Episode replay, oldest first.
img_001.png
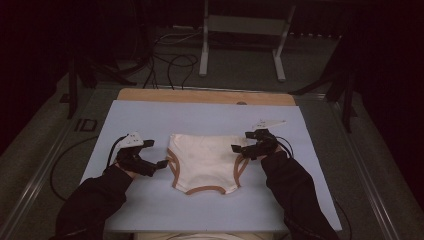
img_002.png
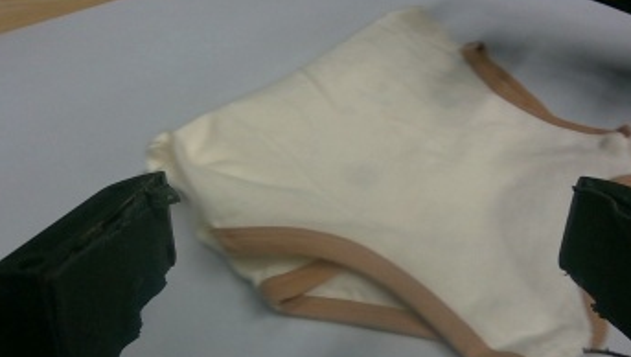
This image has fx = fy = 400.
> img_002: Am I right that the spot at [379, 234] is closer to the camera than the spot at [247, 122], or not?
yep
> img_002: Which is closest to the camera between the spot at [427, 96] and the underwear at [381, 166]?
In the depth comparison of the spot at [427, 96] and the underwear at [381, 166], the closer one is the underwear at [381, 166].
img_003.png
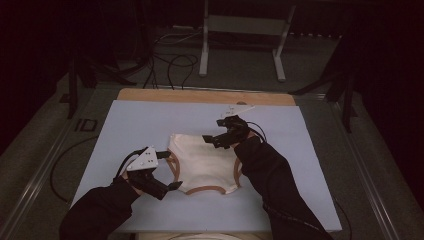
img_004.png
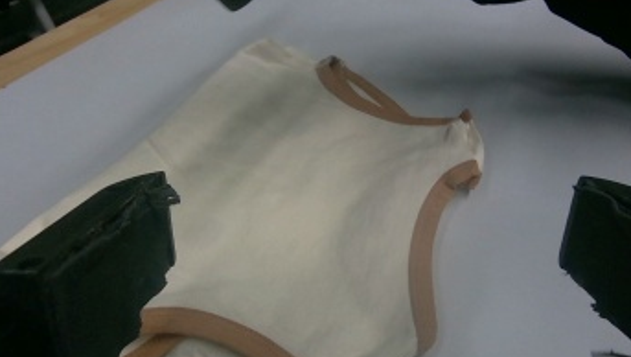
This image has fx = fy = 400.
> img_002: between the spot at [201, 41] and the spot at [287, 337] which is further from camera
From the camera's viewpoint, the farther of the spot at [201, 41] and the spot at [287, 337] is the spot at [201, 41].
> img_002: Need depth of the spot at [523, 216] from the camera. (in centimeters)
The depth at the spot at [523, 216] is 22.5 centimeters.
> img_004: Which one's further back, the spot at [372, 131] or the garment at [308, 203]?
Of the spot at [372, 131] and the garment at [308, 203], the one farther from the camera is the spot at [372, 131].
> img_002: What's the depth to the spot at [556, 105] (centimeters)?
The spot at [556, 105] is at a depth of 30.6 centimeters.
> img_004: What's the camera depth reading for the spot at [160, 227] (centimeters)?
The spot at [160, 227] has a depth from the camera of 8.4 centimeters.
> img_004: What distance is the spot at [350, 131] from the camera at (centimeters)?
From the lens, the spot at [350, 131] is about 30.0 centimeters away.
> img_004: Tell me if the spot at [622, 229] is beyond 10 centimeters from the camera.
nope
